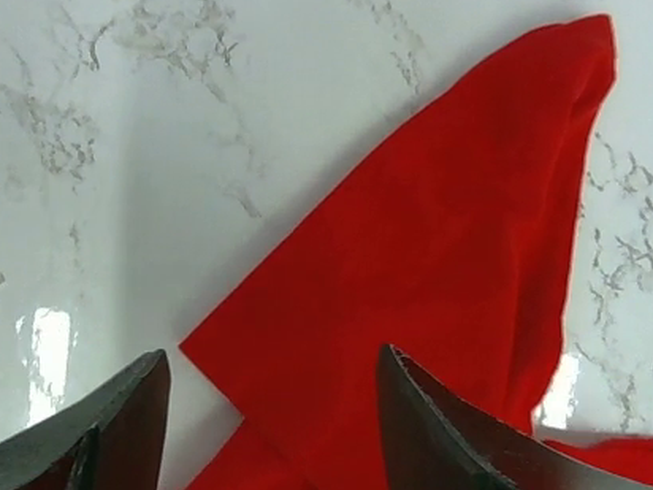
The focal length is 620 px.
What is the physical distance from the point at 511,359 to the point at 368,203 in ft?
0.210

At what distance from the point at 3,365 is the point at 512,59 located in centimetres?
16.9

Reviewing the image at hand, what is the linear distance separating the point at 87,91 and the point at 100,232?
0.126ft

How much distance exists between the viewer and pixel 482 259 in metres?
0.188

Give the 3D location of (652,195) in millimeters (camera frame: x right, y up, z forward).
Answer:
(105, 15, 210)

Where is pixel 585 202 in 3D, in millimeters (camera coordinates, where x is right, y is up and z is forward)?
(82, 13, 204)

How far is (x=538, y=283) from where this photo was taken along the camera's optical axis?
0.194 meters

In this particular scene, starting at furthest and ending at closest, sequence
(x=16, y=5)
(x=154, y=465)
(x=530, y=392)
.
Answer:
(x=530, y=392) → (x=16, y=5) → (x=154, y=465)

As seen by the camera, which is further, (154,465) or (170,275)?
(170,275)

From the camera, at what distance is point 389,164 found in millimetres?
184

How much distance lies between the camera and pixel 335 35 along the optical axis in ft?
0.600

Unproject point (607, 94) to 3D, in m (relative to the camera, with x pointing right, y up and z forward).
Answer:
(0.082, 0.044, 0.191)

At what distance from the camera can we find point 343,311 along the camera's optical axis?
0.183 metres

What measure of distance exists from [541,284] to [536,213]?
23mm

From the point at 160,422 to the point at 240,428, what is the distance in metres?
0.046

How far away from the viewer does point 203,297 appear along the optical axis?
0.578 feet

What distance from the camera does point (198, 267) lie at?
176 millimetres

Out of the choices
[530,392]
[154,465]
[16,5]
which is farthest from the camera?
[530,392]

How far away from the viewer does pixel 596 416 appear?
20.9 centimetres

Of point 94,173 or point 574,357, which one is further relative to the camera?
point 574,357

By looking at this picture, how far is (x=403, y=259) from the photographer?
18.7 centimetres

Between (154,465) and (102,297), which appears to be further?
(102,297)

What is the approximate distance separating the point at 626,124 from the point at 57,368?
0.189 meters
